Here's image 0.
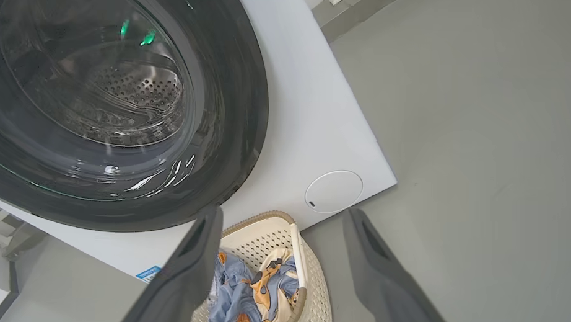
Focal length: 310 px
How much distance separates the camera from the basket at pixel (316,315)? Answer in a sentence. As far as I can tell, the basket at pixel (316,315) is 409 mm from the camera.
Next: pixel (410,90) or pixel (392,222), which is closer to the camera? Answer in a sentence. When pixel (410,90) and pixel (392,222) are compared by distance to the camera, the closer is pixel (392,222).
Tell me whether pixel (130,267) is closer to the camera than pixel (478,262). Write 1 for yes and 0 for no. 0
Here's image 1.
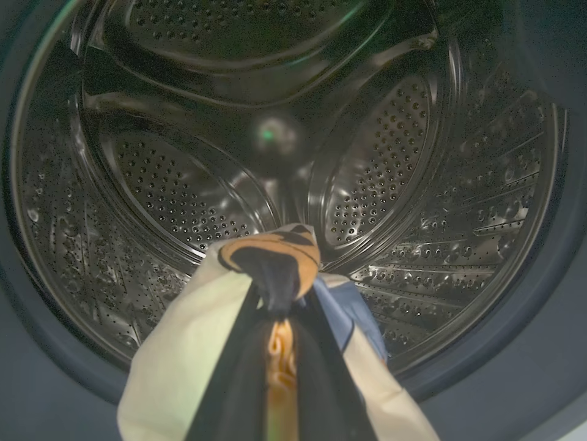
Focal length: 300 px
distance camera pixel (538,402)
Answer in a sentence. The estimated depth of pixel (538,402) from the camera is 152 mm.
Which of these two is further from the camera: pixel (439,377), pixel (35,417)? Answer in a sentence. Seen from the camera, of pixel (439,377) and pixel (35,417) the further one is pixel (439,377).
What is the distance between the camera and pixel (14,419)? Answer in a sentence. Pixel (14,419) has a depth from the camera of 131 mm.
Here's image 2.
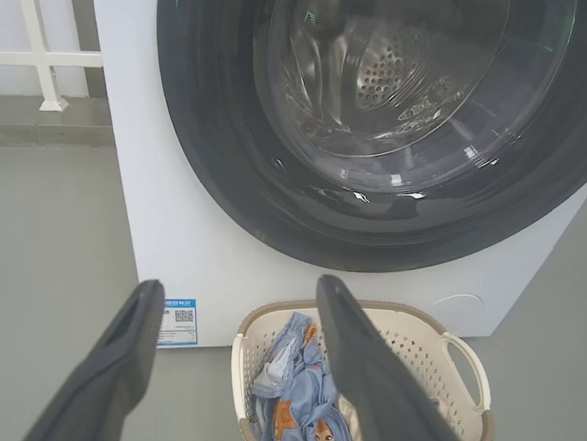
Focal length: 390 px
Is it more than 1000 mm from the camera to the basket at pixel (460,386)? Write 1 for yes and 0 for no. 0
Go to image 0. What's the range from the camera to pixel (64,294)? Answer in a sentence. Pixel (64,294) sits 977 mm from the camera.
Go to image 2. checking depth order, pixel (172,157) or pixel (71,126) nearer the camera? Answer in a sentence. Comparing pixel (172,157) and pixel (71,126), the smaller distance from the camera belongs to pixel (172,157).
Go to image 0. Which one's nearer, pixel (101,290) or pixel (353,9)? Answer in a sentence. Checking pixel (101,290) against pixel (353,9), the one with less depth is pixel (101,290).
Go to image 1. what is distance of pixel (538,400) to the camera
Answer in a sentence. The distance from the camera to pixel (538,400) comes out to 153 mm.
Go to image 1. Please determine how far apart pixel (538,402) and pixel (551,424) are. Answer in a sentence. Pixel (538,402) and pixel (551,424) sit about 11 mm from each other.
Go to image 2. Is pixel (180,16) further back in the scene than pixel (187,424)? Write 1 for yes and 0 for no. 0
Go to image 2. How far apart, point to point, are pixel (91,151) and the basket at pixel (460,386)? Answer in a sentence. The real-world distance between pixel (91,151) and the basket at pixel (460,386) is approximately 963 mm.
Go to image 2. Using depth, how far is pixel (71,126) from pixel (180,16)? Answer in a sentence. The segment joining pixel (71,126) and pixel (180,16) has a length of 791 mm.
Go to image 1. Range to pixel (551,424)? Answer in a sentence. From the lens, pixel (551,424) is about 145 mm away.
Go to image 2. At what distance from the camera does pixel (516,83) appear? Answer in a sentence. Pixel (516,83) sits 434 mm from the camera.
